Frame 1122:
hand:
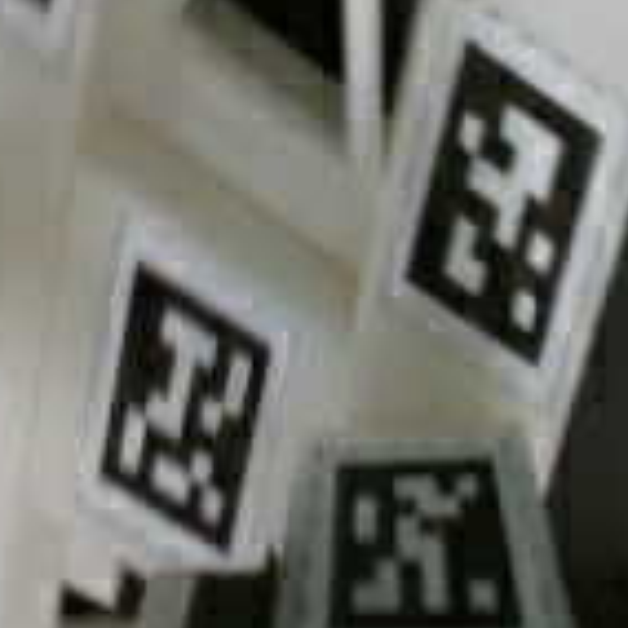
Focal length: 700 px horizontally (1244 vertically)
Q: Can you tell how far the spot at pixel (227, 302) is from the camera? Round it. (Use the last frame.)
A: ~4 inches
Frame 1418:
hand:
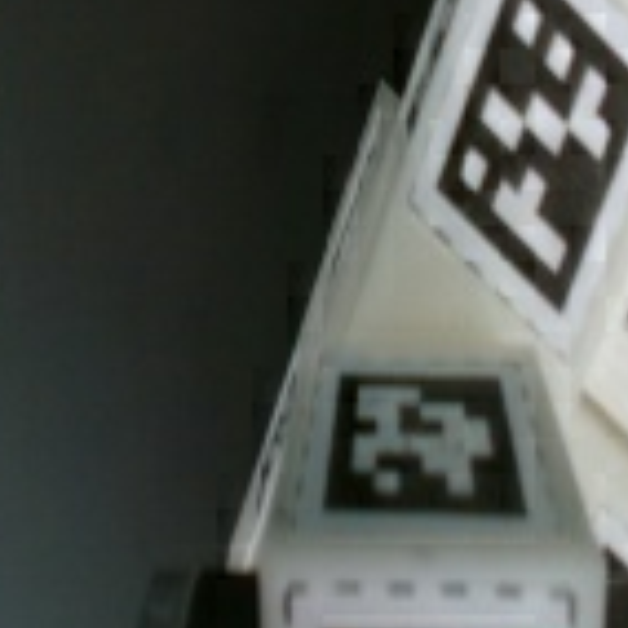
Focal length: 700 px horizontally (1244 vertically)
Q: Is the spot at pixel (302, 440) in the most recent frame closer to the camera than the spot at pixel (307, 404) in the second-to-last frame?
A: yes
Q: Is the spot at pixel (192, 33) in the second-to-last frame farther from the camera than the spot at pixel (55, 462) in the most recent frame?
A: no
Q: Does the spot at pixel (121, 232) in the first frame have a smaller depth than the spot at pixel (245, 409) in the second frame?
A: yes
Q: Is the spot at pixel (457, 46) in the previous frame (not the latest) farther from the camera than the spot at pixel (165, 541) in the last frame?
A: no
